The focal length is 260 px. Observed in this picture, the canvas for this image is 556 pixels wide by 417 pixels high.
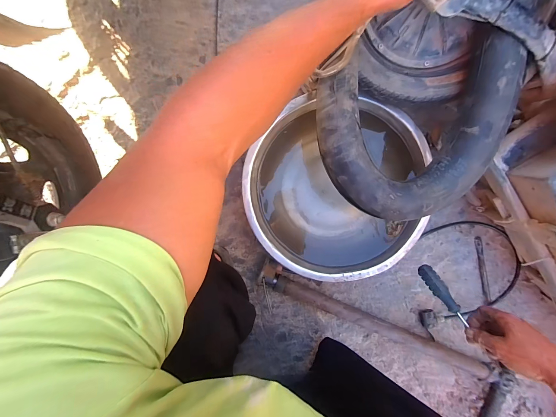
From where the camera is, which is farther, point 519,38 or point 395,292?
point 395,292

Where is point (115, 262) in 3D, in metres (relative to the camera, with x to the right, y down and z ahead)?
(-0.091, 0.030, 0.149)

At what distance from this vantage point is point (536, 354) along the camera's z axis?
0.38m

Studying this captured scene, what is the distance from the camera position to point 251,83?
229 mm

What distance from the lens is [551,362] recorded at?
36.0cm

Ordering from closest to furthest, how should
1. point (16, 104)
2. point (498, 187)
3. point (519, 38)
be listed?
1. point (519, 38)
2. point (16, 104)
3. point (498, 187)

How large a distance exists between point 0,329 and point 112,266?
49mm

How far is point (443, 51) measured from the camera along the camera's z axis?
16.55 inches

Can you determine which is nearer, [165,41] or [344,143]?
[344,143]

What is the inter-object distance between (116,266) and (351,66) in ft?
1.35

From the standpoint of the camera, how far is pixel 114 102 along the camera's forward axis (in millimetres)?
603

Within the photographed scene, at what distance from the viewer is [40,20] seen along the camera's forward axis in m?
0.56

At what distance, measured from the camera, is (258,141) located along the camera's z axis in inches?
20.22

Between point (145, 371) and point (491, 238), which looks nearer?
point (145, 371)

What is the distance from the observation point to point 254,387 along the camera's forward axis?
0.25 metres

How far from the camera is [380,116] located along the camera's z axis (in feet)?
1.74

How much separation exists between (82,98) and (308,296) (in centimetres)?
67.4

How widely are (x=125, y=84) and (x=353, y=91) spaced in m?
0.51

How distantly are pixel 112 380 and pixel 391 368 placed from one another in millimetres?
693

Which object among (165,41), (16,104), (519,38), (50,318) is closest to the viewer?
(50,318)

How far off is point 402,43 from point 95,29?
642 millimetres

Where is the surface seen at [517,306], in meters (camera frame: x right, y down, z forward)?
(0.576, 0.235, 0.637)

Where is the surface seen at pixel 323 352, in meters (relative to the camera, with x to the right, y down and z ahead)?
(0.100, 0.320, 0.586)
